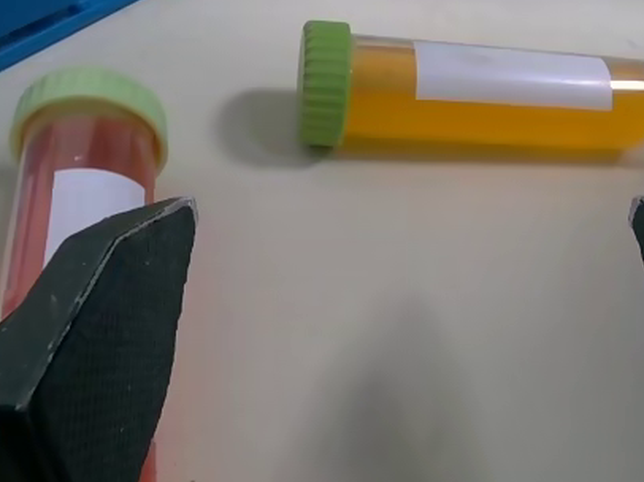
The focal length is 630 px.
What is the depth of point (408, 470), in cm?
11.8
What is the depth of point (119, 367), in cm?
7.1
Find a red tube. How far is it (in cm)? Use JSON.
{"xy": [72, 198], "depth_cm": 12.3}
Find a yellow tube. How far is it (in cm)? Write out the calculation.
Pixel: (483, 95)
Edge pixels: (494, 149), (506, 50)
Span in pixels = √((506 − 494)² + (149 − 50)²) = 100 px
Actual span ≈ 2.8 cm
Distance = focal length × actual span / span in pixels = 630 × 2.8 / 100 = 17.6 cm
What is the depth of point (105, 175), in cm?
12.9
